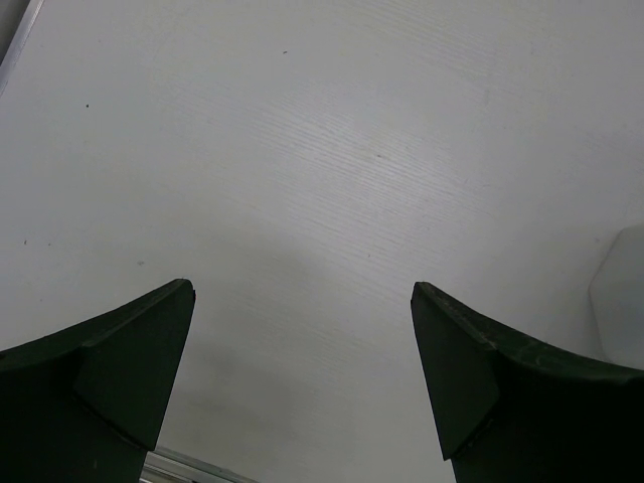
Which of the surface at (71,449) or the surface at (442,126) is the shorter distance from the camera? the surface at (71,449)
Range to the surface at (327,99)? around 335 millimeters
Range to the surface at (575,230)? around 351 millimeters
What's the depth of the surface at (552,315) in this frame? around 348 millimeters
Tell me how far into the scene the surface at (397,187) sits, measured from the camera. around 339 millimeters
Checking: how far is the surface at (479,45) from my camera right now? around 345 millimeters
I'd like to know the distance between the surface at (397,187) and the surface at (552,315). around 180 millimeters
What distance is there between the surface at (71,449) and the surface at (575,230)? around 396 millimeters
